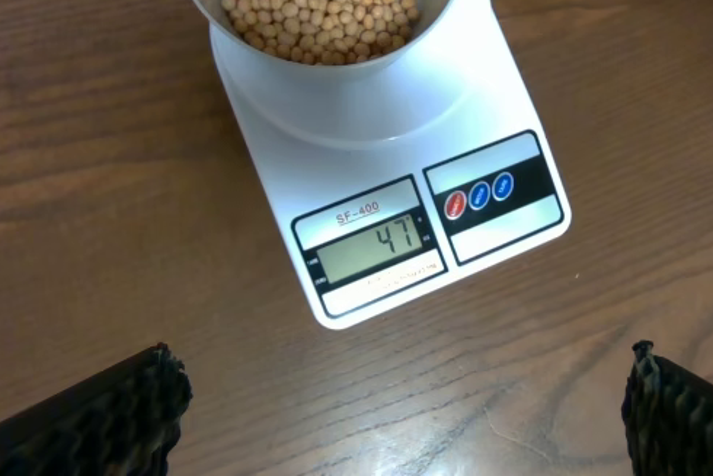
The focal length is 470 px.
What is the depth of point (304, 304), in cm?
25.6
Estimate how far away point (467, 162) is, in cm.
25.5
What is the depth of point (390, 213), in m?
0.25
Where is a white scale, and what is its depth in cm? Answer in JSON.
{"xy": [400, 153], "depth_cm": 24.8}
